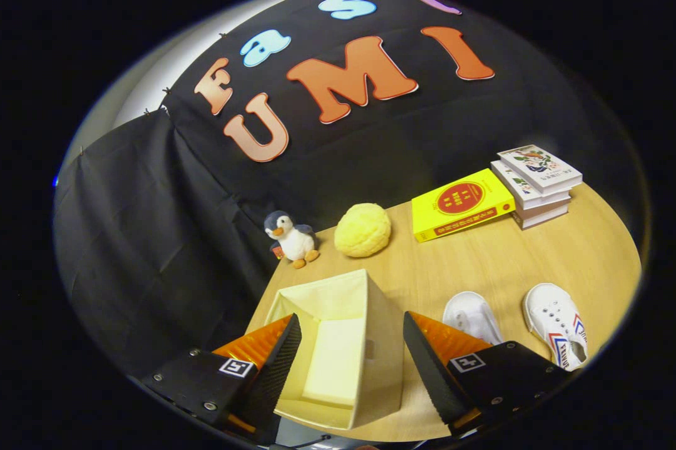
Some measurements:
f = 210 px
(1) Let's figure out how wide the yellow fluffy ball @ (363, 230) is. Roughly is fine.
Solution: Roughly 138 mm
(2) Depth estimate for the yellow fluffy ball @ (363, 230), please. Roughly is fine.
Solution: Roughly 491 mm
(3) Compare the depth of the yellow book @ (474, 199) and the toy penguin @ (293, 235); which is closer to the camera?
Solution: The yellow book
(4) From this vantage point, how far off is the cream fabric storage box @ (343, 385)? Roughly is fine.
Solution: Roughly 266 mm
